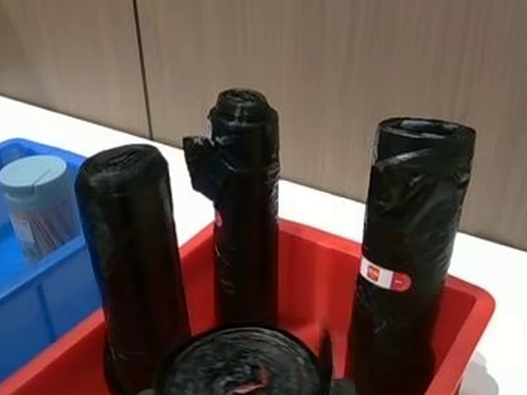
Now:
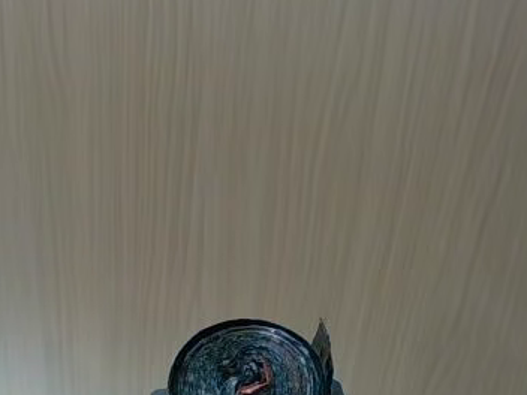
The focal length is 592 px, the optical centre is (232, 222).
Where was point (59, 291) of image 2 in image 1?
[463, 62]
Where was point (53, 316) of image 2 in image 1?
[448, 93]
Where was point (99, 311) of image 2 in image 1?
[509, 86]
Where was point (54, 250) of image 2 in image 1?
[467, 12]
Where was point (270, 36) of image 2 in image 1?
out of view
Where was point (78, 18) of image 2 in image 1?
out of view
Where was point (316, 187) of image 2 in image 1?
out of view
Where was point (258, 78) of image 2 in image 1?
out of view
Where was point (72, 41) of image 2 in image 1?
out of view
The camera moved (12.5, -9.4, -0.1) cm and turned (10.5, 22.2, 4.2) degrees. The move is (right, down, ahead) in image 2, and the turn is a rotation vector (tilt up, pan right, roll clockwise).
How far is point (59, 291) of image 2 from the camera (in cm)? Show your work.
Same point in image 1: (463, 62)
Lens distortion: small
Corrected for the turn = (463, 62) rotated by (-10.5, -22.2, -4.2) degrees = (212, 175)
Disparity in x = 212 - 59 = 153 px
Pixels from centre = 212 - 232 = -20 px
Depth = (focal length * move right - pixels from centre * move ahead) / disparity = (592 * 12.5 - (-20) * (-0.1)) / 153 = (7400 - 2) / 153 = 7398 / 153 = 48.4 cm
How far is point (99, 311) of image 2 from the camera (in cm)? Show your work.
Same point in image 1: (509, 86)
Lens distortion: small
Corrected for the turn = (509, 86) rotated by (-10.5, -22.2, -4.2) degrees = (253, 195)
Disparity in x = 253 - 99 = 154 px
Pixels from centre = 253 - 232 = 21 px
Depth = (focal length * move right - pixels from centre * move ahead) / disparity = (592 * 12.5 - 21 * (-0.1)) / 154 = (7400 - (-2.1)) / 154 = 7402.1 / 154 = 48.1 cm
